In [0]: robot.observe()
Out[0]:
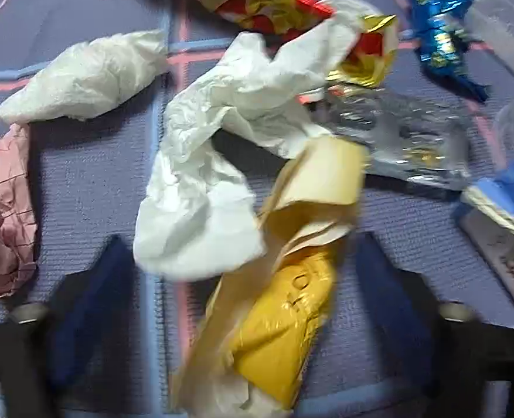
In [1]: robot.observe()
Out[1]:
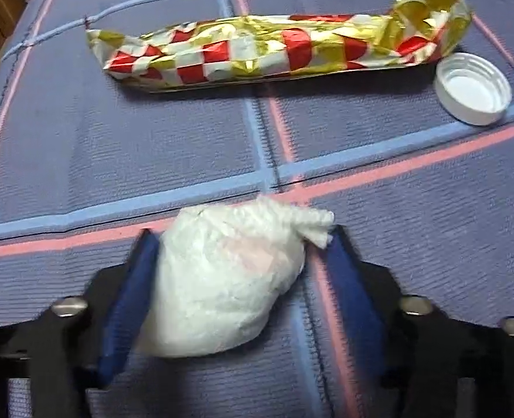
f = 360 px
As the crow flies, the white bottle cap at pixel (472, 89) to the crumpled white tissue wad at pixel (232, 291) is 14.2 cm.
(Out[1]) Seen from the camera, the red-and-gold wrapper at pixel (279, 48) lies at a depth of 14.3 cm.
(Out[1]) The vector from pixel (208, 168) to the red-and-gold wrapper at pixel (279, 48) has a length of 6.0 cm.
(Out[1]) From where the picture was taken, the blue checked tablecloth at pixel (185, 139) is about 15.6 cm away.
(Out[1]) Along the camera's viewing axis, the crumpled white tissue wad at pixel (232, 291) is 10.0 cm out.
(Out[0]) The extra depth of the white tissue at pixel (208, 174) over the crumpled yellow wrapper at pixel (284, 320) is 2.2 cm.
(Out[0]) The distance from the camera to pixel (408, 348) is 7.8 cm.
